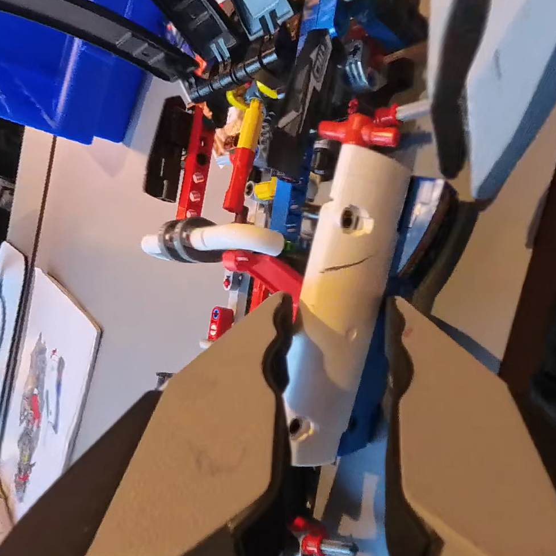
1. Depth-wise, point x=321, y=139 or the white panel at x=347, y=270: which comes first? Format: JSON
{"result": "white panel at x=347, y=270"}
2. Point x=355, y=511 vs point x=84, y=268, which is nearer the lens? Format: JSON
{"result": "point x=355, y=511"}
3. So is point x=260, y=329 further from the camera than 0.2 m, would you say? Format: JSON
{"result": false}
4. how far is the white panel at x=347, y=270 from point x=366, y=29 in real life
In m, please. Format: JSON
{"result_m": 0.092}
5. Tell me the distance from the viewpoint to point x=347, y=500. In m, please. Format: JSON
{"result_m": 0.168}
